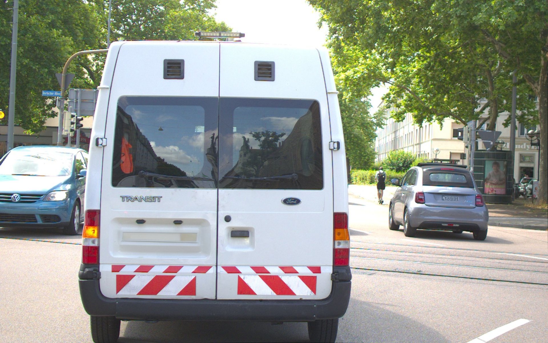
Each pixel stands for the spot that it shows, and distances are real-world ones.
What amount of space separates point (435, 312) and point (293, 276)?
3.22m

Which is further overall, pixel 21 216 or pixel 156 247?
pixel 21 216

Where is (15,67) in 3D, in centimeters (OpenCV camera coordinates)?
(-1348, -523, 5140)

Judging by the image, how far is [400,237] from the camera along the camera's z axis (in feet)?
65.0

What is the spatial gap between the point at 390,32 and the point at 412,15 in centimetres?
706

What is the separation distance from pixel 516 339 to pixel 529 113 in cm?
6388

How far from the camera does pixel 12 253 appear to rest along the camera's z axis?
45.9ft

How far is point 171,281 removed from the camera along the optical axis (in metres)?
6.71

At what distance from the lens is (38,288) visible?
35.2 ft

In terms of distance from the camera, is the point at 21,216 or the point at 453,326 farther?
the point at 21,216

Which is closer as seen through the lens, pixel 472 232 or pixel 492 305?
pixel 492 305

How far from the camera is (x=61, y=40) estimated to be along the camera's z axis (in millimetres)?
51918

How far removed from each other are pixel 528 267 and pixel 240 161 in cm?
656

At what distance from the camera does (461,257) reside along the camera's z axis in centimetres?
1567

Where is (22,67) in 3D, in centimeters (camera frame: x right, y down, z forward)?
(-1220, -487, 4773)

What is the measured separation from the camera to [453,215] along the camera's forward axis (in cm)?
1937

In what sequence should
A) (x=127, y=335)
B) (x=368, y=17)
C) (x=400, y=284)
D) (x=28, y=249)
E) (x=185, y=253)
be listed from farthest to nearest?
1. (x=368, y=17)
2. (x=28, y=249)
3. (x=400, y=284)
4. (x=127, y=335)
5. (x=185, y=253)

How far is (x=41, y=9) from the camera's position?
59347mm

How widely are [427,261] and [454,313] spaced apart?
4.93 m

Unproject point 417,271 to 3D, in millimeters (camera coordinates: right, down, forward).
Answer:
(1964, 1387, 13226)

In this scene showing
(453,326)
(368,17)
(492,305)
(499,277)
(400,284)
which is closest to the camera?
(453,326)

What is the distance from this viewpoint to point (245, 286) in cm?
679

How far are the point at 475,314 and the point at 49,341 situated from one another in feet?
13.7
